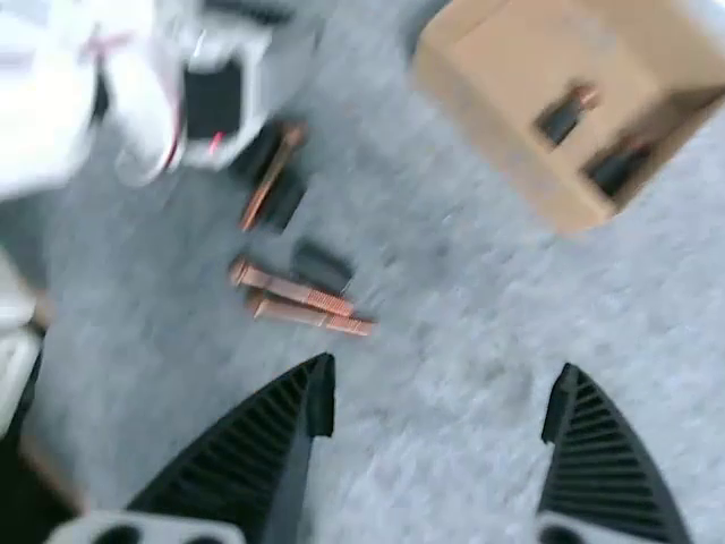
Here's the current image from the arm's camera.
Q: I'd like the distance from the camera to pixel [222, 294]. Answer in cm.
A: 29.2 centimetres.
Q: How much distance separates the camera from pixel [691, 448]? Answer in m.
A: 0.309 metres.
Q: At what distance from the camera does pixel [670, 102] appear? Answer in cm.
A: 36.1 centimetres.
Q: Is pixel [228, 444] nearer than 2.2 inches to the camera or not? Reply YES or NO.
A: NO.
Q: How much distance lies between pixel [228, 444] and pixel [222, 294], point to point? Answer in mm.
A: 209 millimetres.
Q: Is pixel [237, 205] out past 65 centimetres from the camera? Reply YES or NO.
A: NO.
